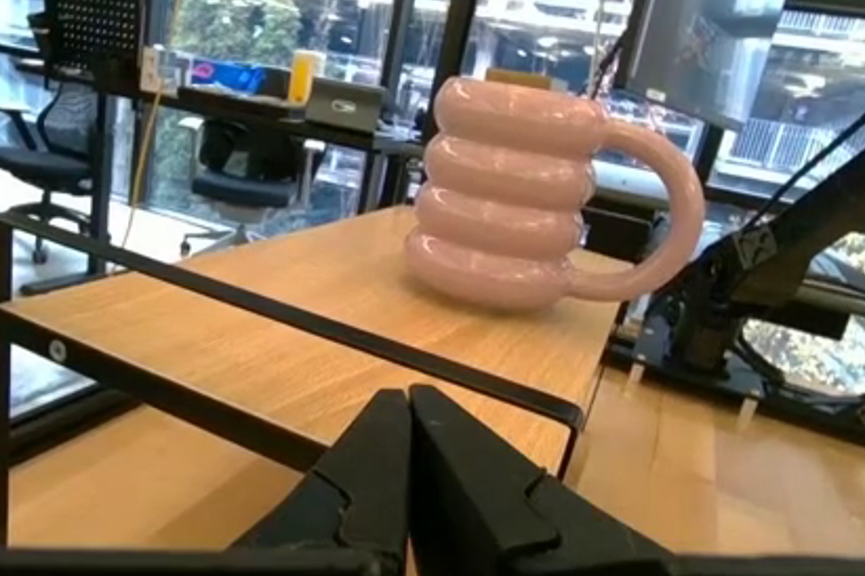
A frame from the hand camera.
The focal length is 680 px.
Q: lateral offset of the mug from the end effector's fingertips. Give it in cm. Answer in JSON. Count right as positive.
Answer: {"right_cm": 6.3}
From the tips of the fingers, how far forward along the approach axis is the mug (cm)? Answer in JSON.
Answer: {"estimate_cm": 20.7}
